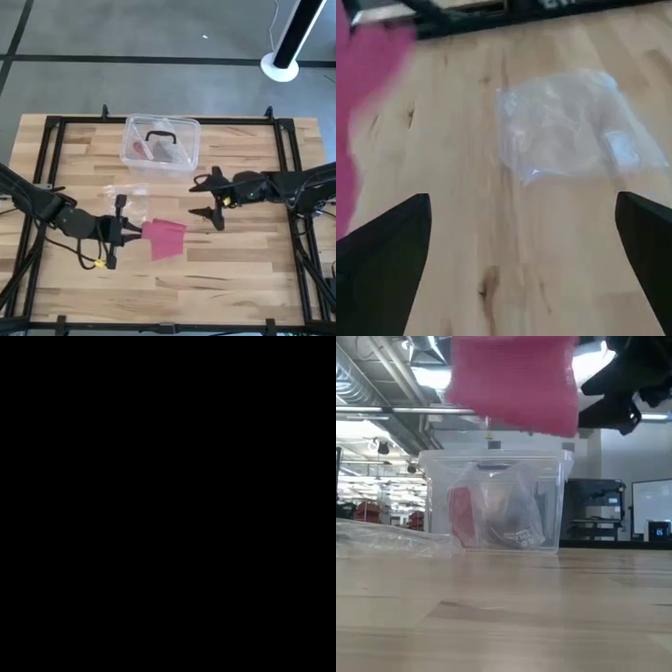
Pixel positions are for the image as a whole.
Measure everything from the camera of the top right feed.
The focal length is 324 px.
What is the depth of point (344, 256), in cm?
6.4
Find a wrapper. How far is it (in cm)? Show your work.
Position in the image: (575, 123)
Opposite edges: (499, 135), (637, 117)
Span in the image = √((637 - 499)² + (135 - 117)²) = 139 px
True span ≈ 15.8 cm
Distance from the camera = focal length × true span / span in the image = 324 × 15.8 / 139 = 36.8 cm
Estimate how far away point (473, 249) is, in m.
0.286
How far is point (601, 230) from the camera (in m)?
0.279
